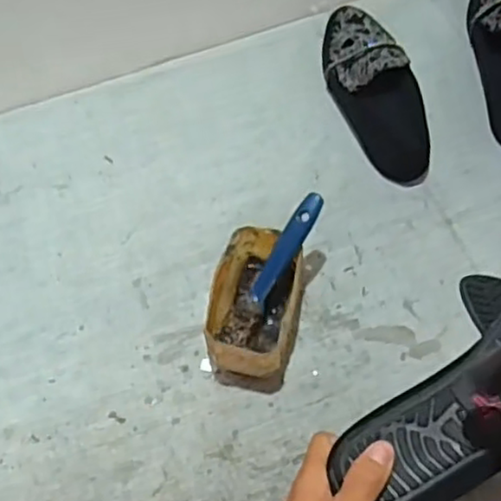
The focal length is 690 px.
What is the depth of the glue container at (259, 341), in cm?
63.3
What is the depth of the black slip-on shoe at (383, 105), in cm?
75.3
